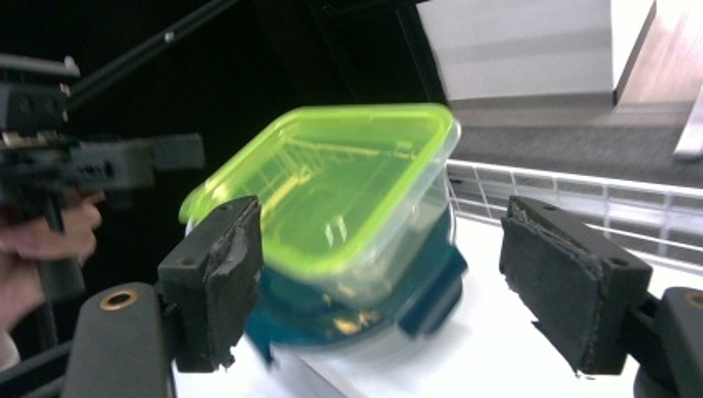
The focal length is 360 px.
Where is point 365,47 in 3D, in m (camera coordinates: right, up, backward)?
(0.060, 0.618, -1.469)

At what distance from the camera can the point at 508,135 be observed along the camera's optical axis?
168.8 cm

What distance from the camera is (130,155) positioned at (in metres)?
0.20

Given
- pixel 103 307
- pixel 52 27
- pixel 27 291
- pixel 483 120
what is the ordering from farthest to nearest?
pixel 483 120 → pixel 52 27 → pixel 27 291 → pixel 103 307

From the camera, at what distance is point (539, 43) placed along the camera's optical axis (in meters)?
1.50

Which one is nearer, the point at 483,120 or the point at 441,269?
the point at 441,269

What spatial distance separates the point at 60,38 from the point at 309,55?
776mm

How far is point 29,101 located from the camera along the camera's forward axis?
239mm

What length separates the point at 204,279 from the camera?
2.67 inches

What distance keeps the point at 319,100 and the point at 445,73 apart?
2.602 ft

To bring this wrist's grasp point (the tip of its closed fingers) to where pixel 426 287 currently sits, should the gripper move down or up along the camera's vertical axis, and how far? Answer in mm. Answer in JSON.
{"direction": "down", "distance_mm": 36}

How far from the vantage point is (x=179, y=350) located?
0.07 meters

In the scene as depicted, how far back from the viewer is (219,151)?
1272 mm

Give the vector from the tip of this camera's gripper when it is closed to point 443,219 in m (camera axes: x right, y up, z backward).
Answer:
(0.042, -0.005, -0.085)

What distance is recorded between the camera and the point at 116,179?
200mm

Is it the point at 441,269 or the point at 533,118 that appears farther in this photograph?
the point at 533,118

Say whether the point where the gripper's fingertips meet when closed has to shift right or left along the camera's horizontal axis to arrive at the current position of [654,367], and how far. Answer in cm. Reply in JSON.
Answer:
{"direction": "right", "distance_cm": 4.3}

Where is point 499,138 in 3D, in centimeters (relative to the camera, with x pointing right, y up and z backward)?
(70.3, 28.4, -169.8)

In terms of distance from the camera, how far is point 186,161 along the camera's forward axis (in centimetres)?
28.0

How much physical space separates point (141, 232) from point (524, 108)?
1.73m

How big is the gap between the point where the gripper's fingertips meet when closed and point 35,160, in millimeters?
199

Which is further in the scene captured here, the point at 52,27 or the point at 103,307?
the point at 52,27

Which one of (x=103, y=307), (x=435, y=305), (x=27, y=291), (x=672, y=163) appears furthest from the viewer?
(x=672, y=163)

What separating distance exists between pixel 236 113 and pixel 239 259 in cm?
130.7

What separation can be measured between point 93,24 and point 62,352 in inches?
48.88

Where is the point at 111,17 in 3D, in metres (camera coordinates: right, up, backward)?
(-0.672, 0.510, -1.005)

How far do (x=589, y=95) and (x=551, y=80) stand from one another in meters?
0.17
